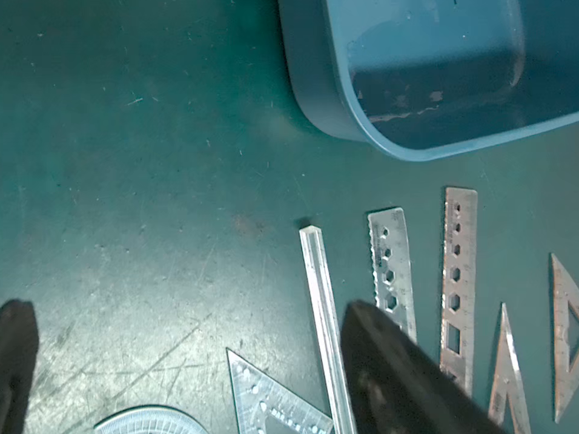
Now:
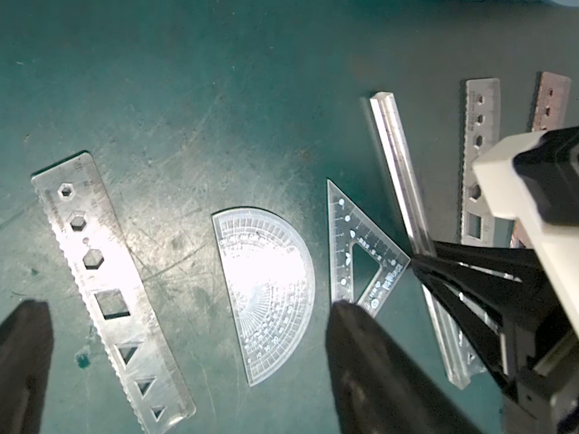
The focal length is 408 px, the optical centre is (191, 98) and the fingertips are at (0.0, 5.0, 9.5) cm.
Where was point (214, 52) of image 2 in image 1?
[80, 244]
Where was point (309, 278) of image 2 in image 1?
out of view
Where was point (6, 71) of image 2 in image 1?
out of view
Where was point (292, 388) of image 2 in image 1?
out of view
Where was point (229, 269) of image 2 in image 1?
out of view
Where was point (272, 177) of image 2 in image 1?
[162, 363]
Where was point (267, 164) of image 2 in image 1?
[155, 351]
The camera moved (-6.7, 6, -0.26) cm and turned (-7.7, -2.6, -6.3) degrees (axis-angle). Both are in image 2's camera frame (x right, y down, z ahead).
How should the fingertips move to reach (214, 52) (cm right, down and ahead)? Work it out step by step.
In image 1: (80, 244)
Lens distortion: small
With the camera's turn undone = (80, 244) rotated by (7.7, 2.6, 6.3) degrees = (92, 172)
Disparity in x = 92 - 214 = -122 px
Pixels from centre = 92 - 191 = -99 px
Depth = (focal length × move right - pixels from centre × move ahead) / disparity = (408 × (-6.7) - (-99) × (-0.26)) / (-122) = (-2733.6 - 25.74) / (-122) = -2759.34 / (-122) = 22.6 cm
Right of the camera ≈ 1.3 cm
Down from the camera ≈ -2.4 cm
From the fingertips = (right, down, depth) - fingertips = (1.3, -2.4, 22.6) - (0.0, 5.0, 9.5) = (1.3, -7.4, 13.1) cm
Between the fingers? no
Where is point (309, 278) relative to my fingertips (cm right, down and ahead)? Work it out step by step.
In image 1: out of view, so can't triangulate
Depth ≈ 25.5 cm
Right of the camera ≈ 7.4 cm
Down from the camera ≈ 10.5 cm
From the fingertips = (right, down, depth) - fingertips = (7.4, 10.5, 25.5) - (0.0, 5.0, 9.5) = (7.4, 5.5, 16.0) cm
Between the fingers? no
